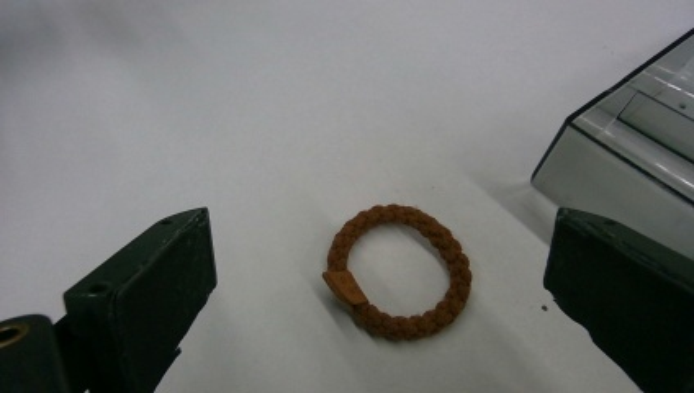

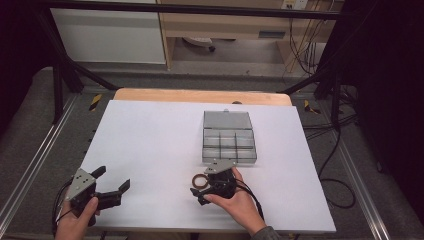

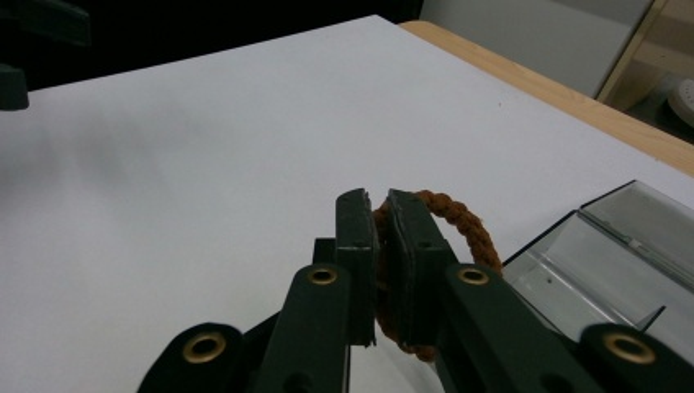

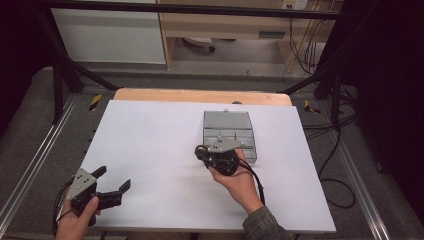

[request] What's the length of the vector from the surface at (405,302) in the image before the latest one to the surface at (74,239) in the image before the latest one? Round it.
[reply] 25 cm
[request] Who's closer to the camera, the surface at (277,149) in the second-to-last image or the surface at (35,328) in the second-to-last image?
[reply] the surface at (35,328) in the second-to-last image
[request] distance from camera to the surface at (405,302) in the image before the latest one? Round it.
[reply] 7 cm
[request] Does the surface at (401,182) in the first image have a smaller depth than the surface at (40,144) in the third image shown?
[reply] yes
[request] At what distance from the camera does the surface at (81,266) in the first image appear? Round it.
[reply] 15 cm
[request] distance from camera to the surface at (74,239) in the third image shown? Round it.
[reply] 24 cm
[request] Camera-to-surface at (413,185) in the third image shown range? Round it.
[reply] 28 cm
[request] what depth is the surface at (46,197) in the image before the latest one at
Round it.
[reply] 26 cm
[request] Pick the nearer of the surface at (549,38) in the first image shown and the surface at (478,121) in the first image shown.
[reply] the surface at (478,121) in the first image shown
